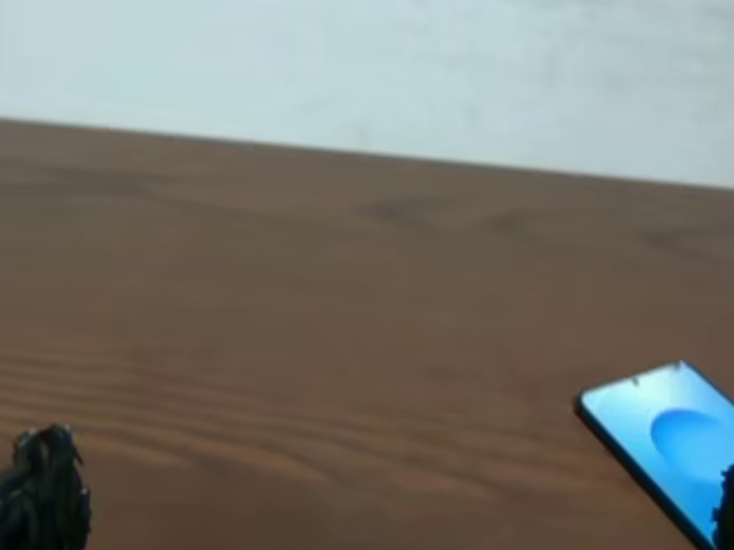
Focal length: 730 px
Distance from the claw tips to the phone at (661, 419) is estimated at 11 inches.
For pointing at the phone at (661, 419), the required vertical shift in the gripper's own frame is down.
